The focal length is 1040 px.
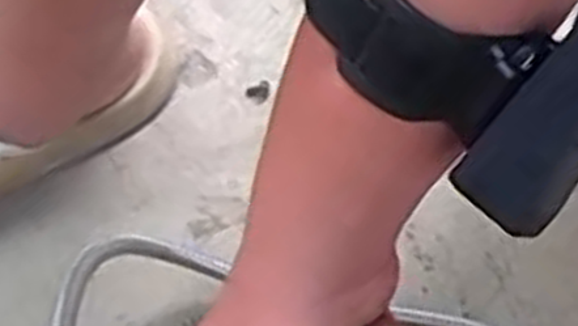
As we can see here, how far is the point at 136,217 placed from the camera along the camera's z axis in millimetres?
696

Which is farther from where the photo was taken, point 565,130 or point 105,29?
point 105,29

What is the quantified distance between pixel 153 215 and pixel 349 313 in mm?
330

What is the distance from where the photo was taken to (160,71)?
2.324 ft

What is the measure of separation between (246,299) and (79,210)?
0.342 meters

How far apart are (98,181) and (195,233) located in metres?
0.075

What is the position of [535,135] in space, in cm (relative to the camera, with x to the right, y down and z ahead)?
(7.7, -0.9, 32.4)

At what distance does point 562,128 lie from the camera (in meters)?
0.321

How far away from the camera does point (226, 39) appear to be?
741 millimetres

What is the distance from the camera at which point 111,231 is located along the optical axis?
27.33 inches

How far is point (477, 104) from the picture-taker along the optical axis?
334mm

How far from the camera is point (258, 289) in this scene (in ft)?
1.225

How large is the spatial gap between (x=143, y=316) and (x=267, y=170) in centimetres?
32.5

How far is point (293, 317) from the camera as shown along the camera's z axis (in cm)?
37.5

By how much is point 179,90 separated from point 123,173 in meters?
0.070

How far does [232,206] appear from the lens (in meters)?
0.699

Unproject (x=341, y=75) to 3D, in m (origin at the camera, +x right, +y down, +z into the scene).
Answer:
(0.018, -0.029, 0.342)

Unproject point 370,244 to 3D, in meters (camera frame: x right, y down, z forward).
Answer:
(0.030, 0.029, 0.378)

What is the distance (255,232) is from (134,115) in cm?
36.0
